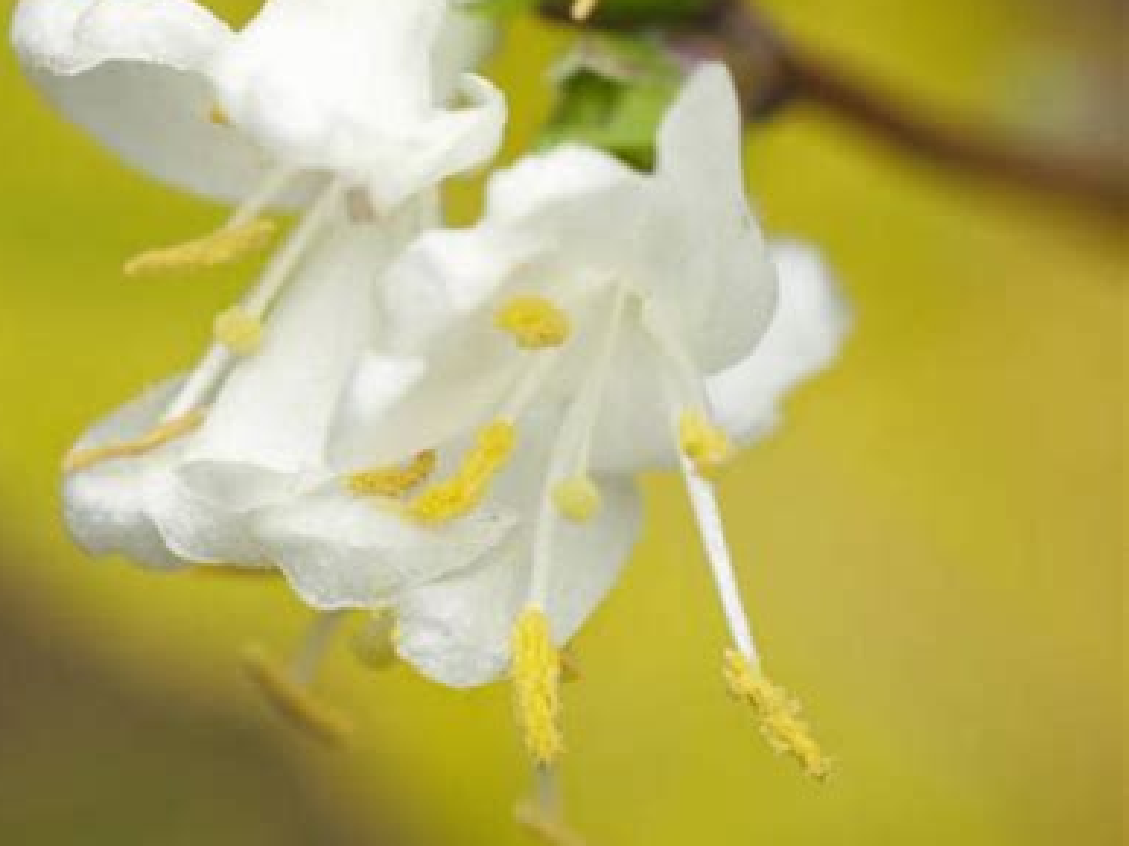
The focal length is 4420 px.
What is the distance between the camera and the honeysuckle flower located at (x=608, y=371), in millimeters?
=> 95
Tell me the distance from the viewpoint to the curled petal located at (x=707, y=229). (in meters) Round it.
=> 0.09
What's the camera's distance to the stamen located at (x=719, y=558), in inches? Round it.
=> 4
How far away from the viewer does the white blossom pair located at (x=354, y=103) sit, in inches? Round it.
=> 4
